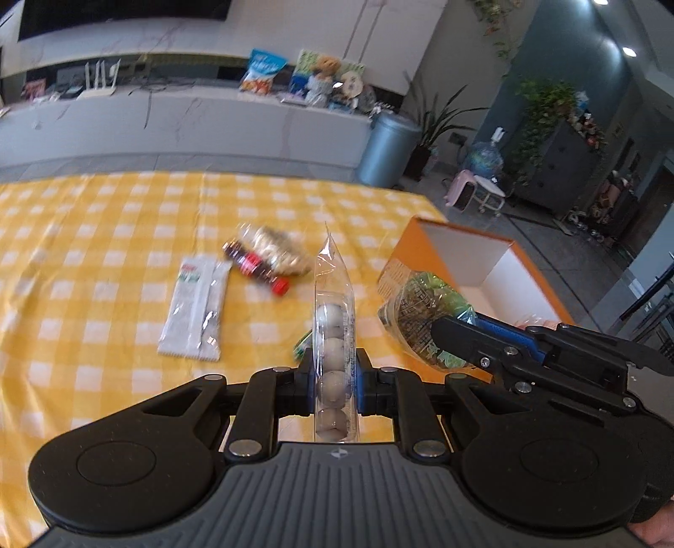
**Question:** the depth at the spot at x=100, y=381 in cm? Answer in JSON.
**Answer:** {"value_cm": 22.0}

**Question:** the depth at the spot at x=584, y=136 in cm? Answer in JSON.
**Answer:** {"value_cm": 205.7}

**Question:** the depth at the spot at x=443, y=275 in cm? Answer in JSON.
**Answer:** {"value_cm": 31.2}

**Question:** the depth at the spot at x=241, y=261 in cm? Answer in JSON.
**Answer:** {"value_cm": 36.3}

**Question:** the depth at the spot at x=185, y=391 in cm? Answer in JSON.
**Answer:** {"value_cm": 8.7}

**Question:** the depth at the spot at x=231, y=195 in cm? Answer in JSON.
**Answer:** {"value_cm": 48.8}

**Question:** Report the depth value at the spot at x=383, y=110. Give it in cm. Answer in JSON.
**Answer:** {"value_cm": 157.9}

